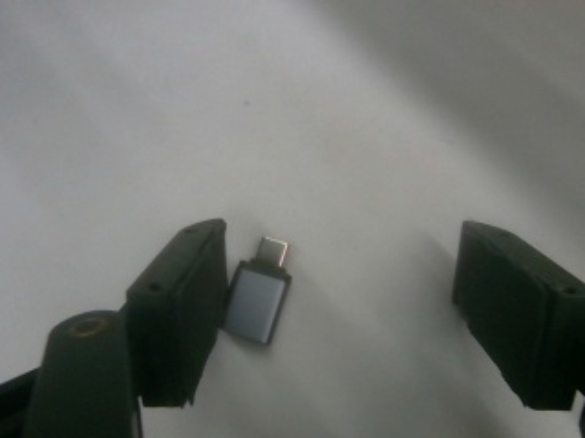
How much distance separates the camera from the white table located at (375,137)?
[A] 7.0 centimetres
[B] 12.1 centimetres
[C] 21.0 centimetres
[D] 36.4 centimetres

B

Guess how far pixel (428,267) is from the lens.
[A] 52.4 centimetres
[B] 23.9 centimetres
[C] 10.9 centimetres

C

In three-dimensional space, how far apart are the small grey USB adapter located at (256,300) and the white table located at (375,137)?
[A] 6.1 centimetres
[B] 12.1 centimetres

A

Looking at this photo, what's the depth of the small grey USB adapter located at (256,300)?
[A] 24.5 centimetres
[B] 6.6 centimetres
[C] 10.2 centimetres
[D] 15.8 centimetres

C

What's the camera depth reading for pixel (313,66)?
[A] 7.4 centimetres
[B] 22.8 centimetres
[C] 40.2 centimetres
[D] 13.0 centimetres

D

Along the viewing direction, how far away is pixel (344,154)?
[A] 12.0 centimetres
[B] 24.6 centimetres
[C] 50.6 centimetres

A

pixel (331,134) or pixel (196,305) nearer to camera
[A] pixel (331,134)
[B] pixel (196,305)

B

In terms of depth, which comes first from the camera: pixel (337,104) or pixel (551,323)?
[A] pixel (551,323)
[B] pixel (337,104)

A

